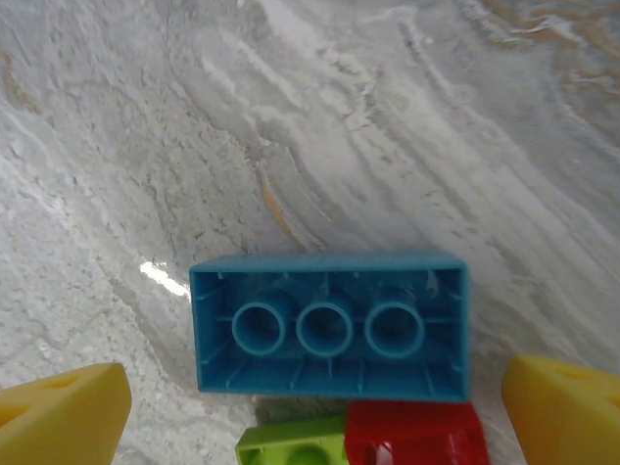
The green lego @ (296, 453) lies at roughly 0.108 metres from the camera.
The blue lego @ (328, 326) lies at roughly 0.099 metres from the camera.
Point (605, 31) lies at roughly 0.093 metres from the camera.
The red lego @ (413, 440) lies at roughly 0.088 metres from the camera.
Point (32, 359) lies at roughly 0.129 metres from the camera.
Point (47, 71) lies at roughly 0.119 metres from the camera.
